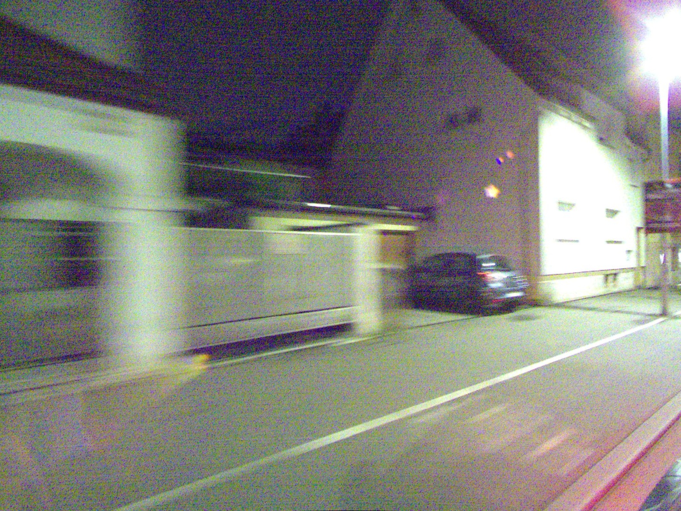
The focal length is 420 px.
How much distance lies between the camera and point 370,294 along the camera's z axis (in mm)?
7487

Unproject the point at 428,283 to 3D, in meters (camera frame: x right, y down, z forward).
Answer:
(2.39, 0.73, 11.36)

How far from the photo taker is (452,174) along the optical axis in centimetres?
1380

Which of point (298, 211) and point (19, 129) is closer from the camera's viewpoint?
point (19, 129)

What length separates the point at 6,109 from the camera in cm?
416

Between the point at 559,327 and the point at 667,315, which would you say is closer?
the point at 559,327

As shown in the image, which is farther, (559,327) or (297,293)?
(559,327)

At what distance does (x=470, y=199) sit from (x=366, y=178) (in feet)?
16.5

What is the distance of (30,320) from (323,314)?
3.77 m

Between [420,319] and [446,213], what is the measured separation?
5822 millimetres

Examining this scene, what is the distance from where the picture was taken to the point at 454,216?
13764mm

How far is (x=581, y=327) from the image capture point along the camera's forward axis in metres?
8.13

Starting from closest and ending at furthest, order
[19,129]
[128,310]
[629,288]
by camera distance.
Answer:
[19,129] → [128,310] → [629,288]

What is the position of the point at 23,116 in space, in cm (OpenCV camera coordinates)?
(-313, -132, 425)

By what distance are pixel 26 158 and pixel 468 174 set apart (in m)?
11.3

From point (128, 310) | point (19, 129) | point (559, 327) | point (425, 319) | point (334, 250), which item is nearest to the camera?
point (19, 129)

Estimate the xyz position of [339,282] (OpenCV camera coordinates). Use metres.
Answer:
(-0.01, 0.44, 7.21)

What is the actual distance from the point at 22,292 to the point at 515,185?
38.0 ft

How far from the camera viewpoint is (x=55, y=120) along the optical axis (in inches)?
174

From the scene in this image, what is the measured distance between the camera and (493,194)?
41.5ft

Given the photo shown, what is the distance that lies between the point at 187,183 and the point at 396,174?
8811mm

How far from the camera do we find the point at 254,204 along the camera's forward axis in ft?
34.9

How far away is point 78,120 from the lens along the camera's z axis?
4.54 meters
